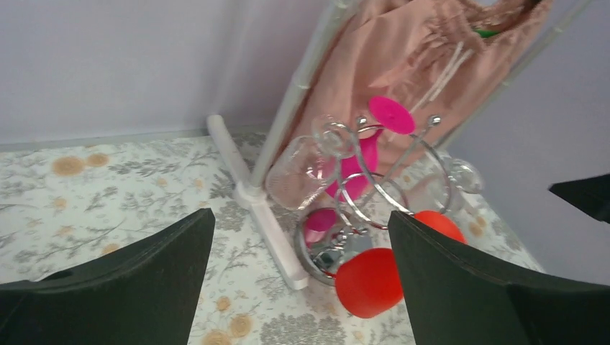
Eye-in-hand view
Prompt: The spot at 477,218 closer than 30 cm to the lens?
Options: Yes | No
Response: No

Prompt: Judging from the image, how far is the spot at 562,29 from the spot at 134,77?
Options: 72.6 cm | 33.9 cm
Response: 72.6 cm

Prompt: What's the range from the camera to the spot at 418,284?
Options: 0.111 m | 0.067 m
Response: 0.111 m

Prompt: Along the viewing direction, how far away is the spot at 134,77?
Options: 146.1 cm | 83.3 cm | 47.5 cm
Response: 47.5 cm

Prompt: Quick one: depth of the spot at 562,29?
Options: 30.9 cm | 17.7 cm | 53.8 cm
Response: 53.8 cm

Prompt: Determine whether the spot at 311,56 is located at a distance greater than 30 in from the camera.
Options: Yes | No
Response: No

